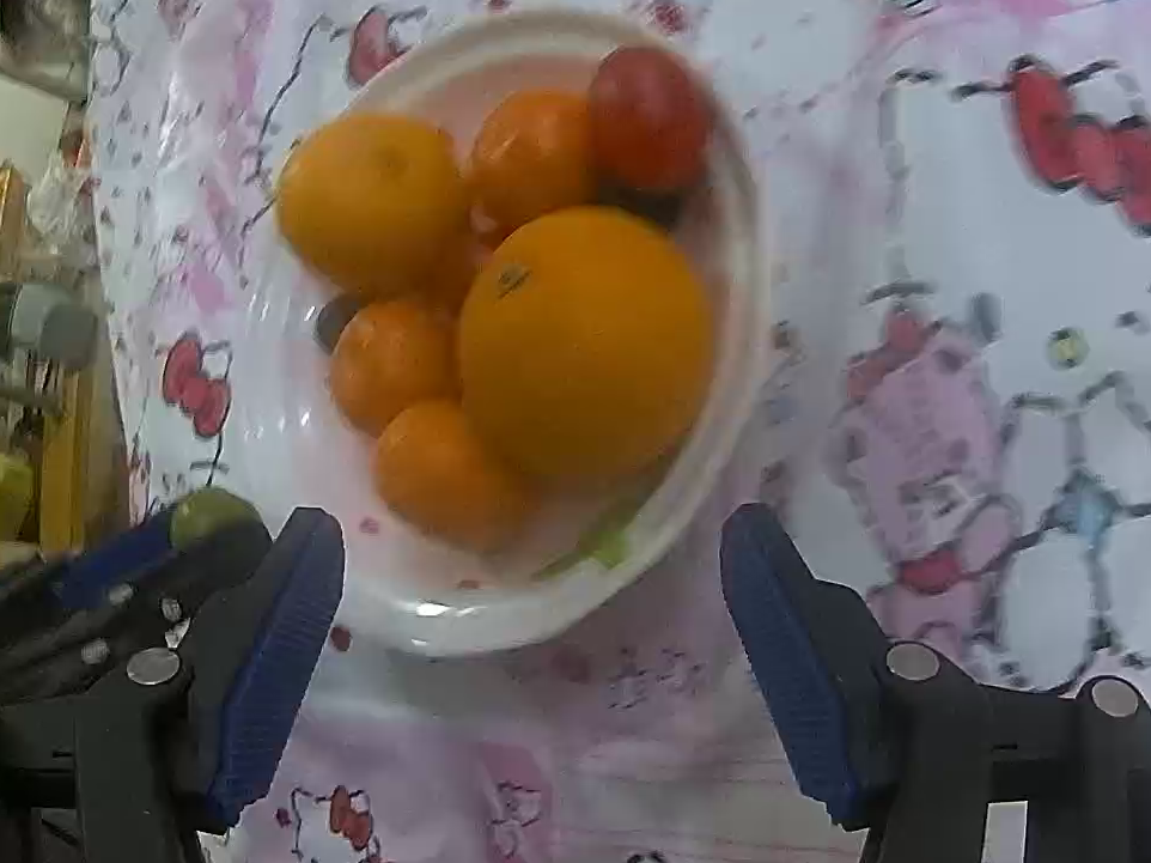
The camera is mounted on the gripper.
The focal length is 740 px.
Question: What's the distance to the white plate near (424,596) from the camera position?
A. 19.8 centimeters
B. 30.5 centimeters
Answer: A

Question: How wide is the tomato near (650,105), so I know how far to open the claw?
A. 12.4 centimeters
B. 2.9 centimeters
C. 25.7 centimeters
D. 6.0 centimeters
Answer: B

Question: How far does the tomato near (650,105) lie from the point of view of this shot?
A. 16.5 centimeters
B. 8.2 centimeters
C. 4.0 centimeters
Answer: A

